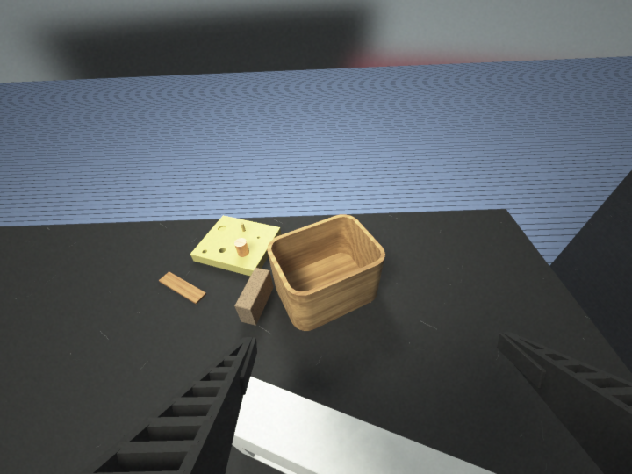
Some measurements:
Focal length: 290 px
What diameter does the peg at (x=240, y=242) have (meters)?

roughly 0.018 meters

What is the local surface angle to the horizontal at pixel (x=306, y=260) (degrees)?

roughly 89 deg

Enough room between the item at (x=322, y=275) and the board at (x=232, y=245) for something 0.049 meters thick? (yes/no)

no

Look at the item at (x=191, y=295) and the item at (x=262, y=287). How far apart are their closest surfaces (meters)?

roughly 0.068 meters

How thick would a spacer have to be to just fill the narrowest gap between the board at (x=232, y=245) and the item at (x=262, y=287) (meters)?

roughly 0.015 meters

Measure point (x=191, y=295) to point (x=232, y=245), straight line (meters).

roughly 0.095 meters

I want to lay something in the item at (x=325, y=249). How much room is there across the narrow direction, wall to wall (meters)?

roughly 0.090 meters

